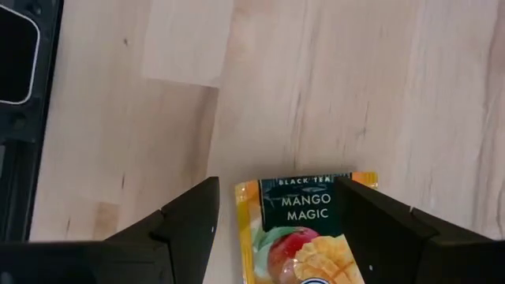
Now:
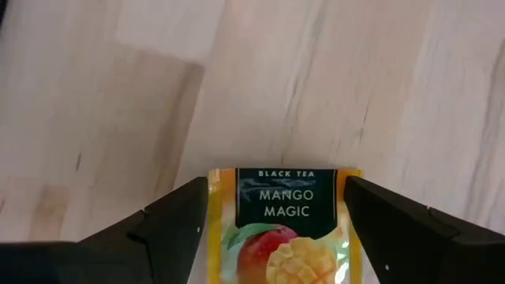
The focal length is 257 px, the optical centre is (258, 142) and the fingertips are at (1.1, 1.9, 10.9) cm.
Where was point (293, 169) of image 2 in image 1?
[309, 175]
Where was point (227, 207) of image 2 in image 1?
[254, 215]
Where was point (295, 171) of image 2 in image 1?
[312, 178]
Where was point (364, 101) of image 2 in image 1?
[363, 104]
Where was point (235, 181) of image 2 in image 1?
[259, 191]
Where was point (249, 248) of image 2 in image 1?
[277, 248]
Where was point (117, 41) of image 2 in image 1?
[143, 76]
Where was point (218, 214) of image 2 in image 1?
[247, 221]
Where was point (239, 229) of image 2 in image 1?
[266, 233]
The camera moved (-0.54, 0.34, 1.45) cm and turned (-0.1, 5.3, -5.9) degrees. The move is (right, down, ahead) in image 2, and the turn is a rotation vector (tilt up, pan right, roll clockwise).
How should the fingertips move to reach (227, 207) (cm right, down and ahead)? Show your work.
In image 1: (254, 215)
Lens distortion: small
With the camera's turn undone = (254, 215) rotated by (0.1, -5.3, 5.9) degrees = (223, 213)
Disparity in y = 213 - 207 = 6 px, too small to triangulate
Estimated depth ~ 10.3 cm
Right of the camera = (x - centre x) * depth / focal length = (227 - 258) * 10.3 / 257 = -1.2 cm
Down from the camera = (y - centre y) * depth / focal length = (207 - 142) * 10.3 / 257 = 2.6 cm
Offset = (right, down, depth) - fingertips = (-1.2, 2.6, 10.3) - (1.1, 1.9, 10.9) = (-2.3, 0.7, -0.6) cm
Between the fingers? maybe
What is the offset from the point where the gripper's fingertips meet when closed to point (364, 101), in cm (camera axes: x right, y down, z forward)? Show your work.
In image 1: (363, 104)
Lens distortion: small
With the camera's turn undone = (363, 104) rotated by (0.1, -5.3, 5.9) degrees = (339, 114)
Disparity in x = 339 - 364 = -25 px
Pixels from centre = 339 - 258 = 81 px
Depth = (focal length * move right - pixels from centre * move ahead) / disparity = (257 * (-0.54) - 81 * 1.45) / (-25) = (-138.78 - 117.45) / (-25) = -256.23 / (-25) = 10.2 cm
Right of the camera = (x - centre x) * depth / focal length = (364 - 258) * 10.2 / 257 = 4.2 cm
Down from the camera = (y - centre y) * depth / focal length = (101 - 142) * 10.2 / 257 = -1.6 cm
Offset = (right, down, depth) - fingertips = (4.2, -1.6, 10.2) - (1.1, 1.9, 10.9) = (3.1, -3.5, -0.7) cm
Between the fingers? no
